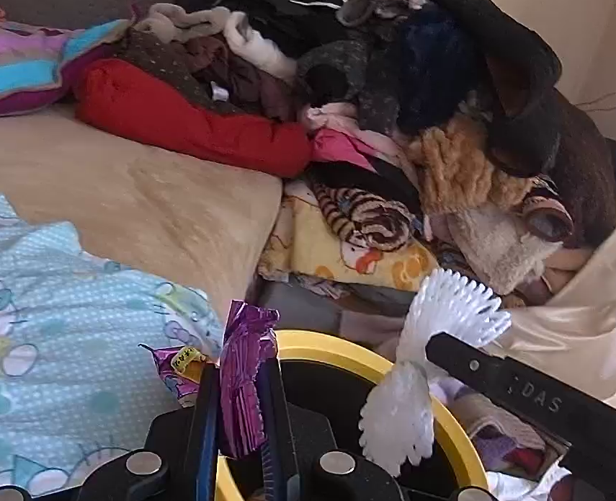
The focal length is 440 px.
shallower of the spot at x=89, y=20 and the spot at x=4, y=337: spot at x=4, y=337
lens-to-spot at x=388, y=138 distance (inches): 36.7
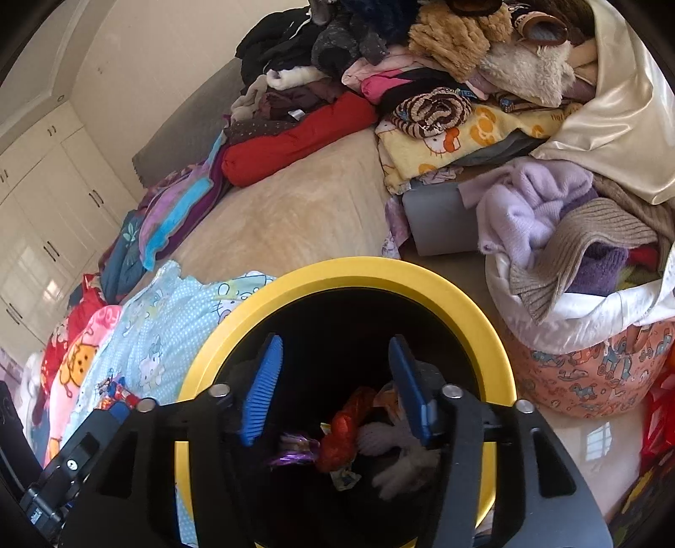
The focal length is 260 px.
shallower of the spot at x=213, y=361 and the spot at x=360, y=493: spot at x=213, y=361
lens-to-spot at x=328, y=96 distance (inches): 26.7
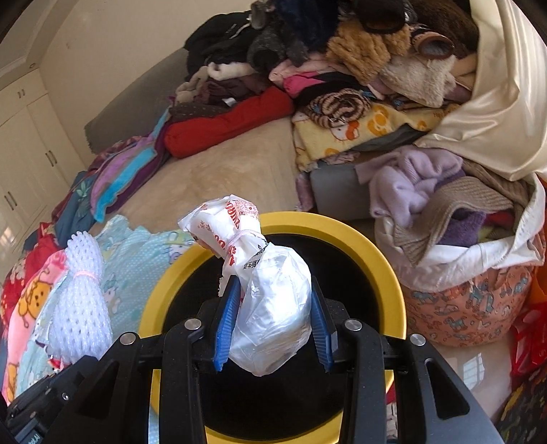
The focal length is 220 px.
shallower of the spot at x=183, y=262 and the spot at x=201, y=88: spot at x=183, y=262
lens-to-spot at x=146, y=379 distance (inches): 2.1
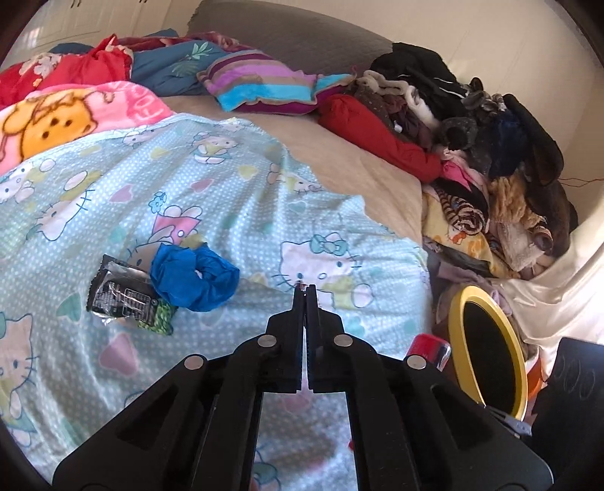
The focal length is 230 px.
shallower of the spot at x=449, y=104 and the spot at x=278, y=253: spot at x=278, y=253
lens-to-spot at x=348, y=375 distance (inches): 2.6
